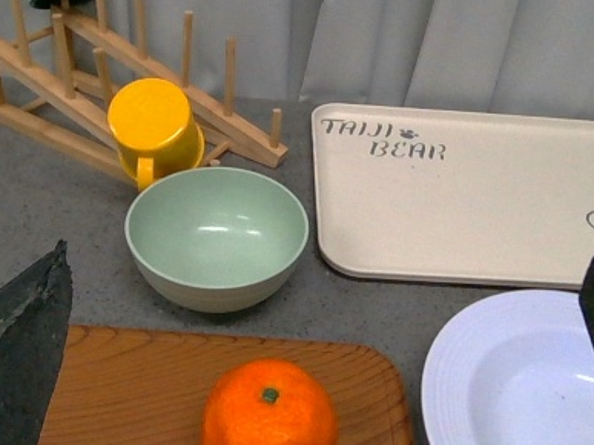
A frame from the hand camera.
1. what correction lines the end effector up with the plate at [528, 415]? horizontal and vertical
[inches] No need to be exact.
6 to the right, 11 down
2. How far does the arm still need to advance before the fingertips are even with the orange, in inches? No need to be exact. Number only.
4
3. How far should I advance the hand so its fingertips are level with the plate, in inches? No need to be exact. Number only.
7
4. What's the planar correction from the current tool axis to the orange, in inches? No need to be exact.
0 to the left, 8 down
